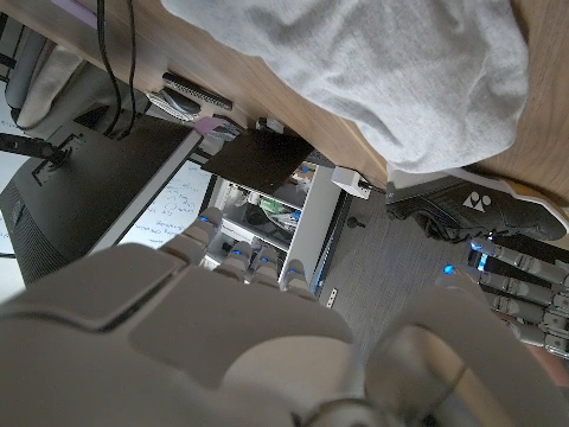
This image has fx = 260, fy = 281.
Would you say the point at (477,212) or the grey shirt at (392,71) is farther from the camera? Tell me briefly. The point at (477,212).
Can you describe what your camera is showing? It's a tilted view of an office-like workspace, with robotic hands near a desk that has a grey cloth and a monitor on it, and an open drawer of clutter beyond.
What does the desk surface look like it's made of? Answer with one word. Wood
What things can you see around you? I can see a grey cloth, a black item with a white logo, a monitor, a small white block, an open drawer full of items, a whiteboard with writing, and robot hands.
Give me the depth of point (61,65). Tell me briefly. Its depth is about 110.4cm.
